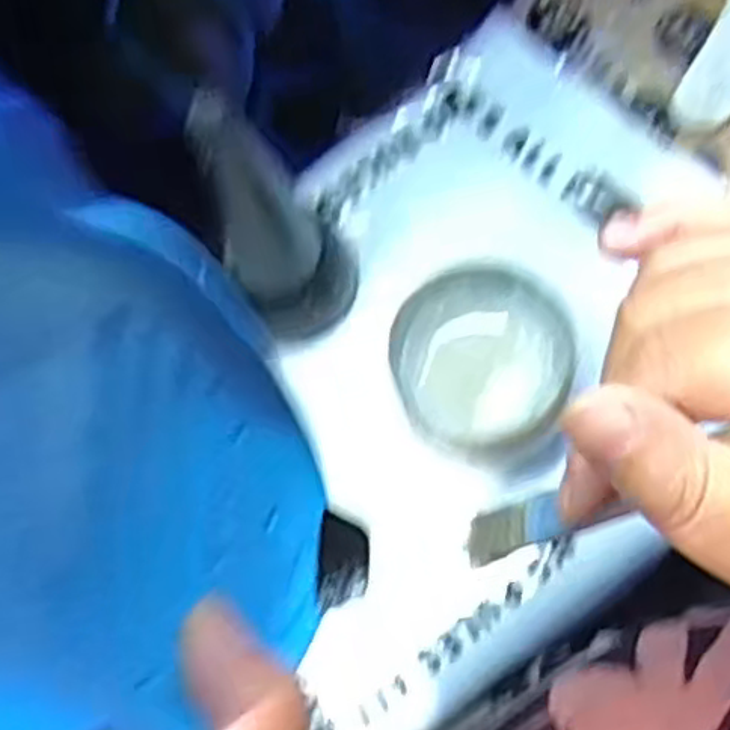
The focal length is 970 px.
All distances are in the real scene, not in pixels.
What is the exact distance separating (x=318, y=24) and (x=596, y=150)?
0.590ft

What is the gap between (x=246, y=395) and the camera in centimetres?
22.7

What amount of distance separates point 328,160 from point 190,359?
0.327m

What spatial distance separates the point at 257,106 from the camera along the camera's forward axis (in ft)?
1.795

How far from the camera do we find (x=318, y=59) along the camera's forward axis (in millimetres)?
576

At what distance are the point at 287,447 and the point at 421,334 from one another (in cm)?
20.4

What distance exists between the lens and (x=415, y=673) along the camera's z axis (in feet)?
1.418

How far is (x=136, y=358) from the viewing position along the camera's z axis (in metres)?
0.181

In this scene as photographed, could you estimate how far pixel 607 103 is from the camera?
513mm

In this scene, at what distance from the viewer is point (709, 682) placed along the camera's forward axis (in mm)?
274

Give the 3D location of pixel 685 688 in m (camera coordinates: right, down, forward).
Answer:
(0.098, 0.099, 0.277)

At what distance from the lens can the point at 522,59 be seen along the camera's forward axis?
0.525m

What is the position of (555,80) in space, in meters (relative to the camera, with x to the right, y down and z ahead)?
(0.100, -0.143, 0.519)

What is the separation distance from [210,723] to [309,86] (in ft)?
1.404

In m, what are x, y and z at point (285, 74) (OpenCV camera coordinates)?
(-0.039, -0.151, 0.564)

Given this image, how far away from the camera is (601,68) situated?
520 millimetres

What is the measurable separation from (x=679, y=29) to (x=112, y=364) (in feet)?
1.438

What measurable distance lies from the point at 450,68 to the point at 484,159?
2.16 inches
